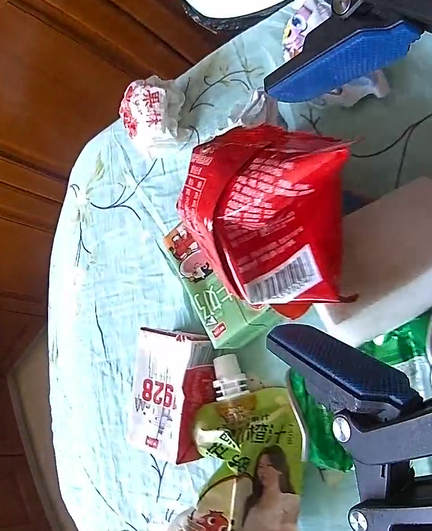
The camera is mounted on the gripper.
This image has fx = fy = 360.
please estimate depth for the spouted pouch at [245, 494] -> 16.3 cm from the camera.
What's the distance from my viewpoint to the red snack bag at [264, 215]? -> About 11.6 cm from the camera.
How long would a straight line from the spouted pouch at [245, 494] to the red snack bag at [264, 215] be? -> I get 14.7 cm.
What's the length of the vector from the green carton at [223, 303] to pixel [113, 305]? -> About 13.2 cm apart.
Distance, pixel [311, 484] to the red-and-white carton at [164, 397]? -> roughly 10.3 cm
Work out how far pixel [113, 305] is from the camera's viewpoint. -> Roughly 29.3 cm from the viewpoint.
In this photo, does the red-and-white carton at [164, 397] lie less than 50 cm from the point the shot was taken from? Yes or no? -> Yes.
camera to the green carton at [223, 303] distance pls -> The camera is 19.6 cm from the green carton at [223, 303].
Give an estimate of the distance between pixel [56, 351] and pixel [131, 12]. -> Close to 60.0 cm.
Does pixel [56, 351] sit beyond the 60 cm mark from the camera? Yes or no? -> No.
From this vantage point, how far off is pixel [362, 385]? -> Somewhere near 7.7 cm.
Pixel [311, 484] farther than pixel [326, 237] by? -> I'd say 5.5 cm.
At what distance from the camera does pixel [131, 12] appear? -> Roughly 53.4 cm.
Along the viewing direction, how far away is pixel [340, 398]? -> Maybe 8.2 cm.
